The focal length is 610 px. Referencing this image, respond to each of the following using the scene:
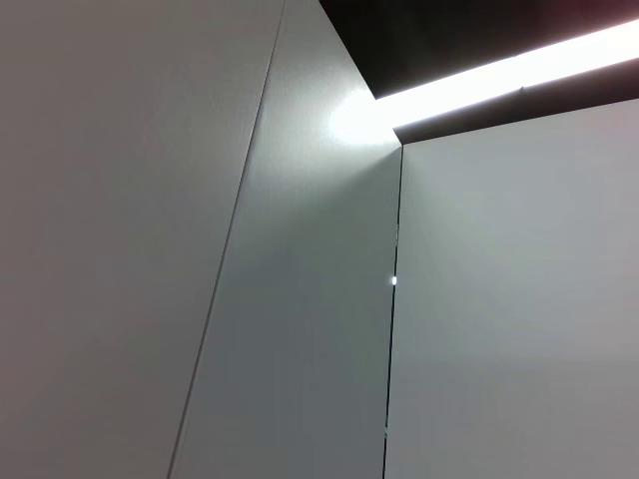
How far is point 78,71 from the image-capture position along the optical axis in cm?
45.7

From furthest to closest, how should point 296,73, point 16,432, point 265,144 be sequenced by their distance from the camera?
point 296,73 > point 265,144 > point 16,432

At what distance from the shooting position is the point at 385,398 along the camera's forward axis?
873mm

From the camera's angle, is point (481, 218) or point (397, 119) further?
point (397, 119)

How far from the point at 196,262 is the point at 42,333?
16.5cm

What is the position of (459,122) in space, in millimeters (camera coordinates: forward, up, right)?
(3077, 606, 740)

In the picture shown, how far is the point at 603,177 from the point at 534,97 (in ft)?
6.797

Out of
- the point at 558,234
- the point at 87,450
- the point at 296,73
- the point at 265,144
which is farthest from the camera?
the point at 558,234

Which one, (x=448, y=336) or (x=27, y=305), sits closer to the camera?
(x=27, y=305)

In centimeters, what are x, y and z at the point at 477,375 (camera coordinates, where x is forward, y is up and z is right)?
(82.6, -18.1, 22.3)

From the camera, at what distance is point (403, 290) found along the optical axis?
96.0cm

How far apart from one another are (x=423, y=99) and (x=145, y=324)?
255.0cm

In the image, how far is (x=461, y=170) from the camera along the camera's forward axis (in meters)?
1.021

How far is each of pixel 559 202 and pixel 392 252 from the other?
0.260m

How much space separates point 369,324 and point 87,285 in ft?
1.645

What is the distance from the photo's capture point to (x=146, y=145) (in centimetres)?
50.6

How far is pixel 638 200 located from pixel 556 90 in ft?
6.790

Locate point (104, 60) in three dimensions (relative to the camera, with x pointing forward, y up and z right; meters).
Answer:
(0.481, 0.143, -0.163)

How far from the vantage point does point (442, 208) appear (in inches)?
39.40

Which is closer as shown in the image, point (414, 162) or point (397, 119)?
point (414, 162)

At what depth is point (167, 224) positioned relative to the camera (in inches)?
20.24

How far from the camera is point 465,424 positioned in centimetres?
80.2

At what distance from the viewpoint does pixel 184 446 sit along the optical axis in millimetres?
495
